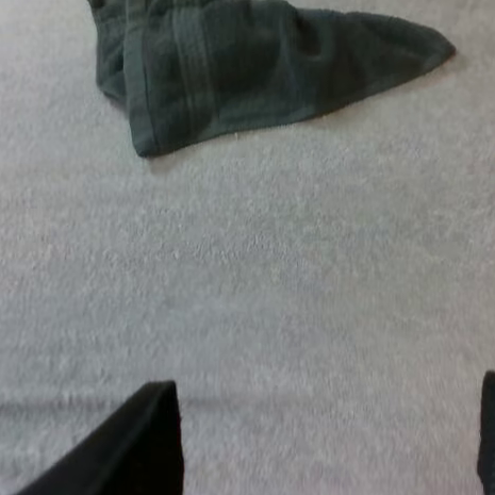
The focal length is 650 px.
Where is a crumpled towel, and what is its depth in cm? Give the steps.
Location: (245, 62)
Opposite edges: (96, 76), (447, 39)
Size in the image = √((447 − 96)² + (76 − 39)²) = 353 px
Real size ≈ 29.3 cm
Depth = focal length × real size ÷ size in the image = 650 × 29.3 ÷ 353 = 54.0 cm
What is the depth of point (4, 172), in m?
0.537
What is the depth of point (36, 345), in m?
0.456
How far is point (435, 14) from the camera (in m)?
0.575
